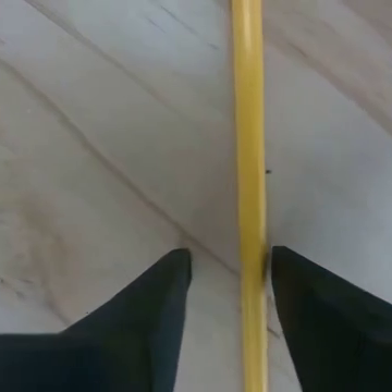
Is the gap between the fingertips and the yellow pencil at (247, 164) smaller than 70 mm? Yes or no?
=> Yes
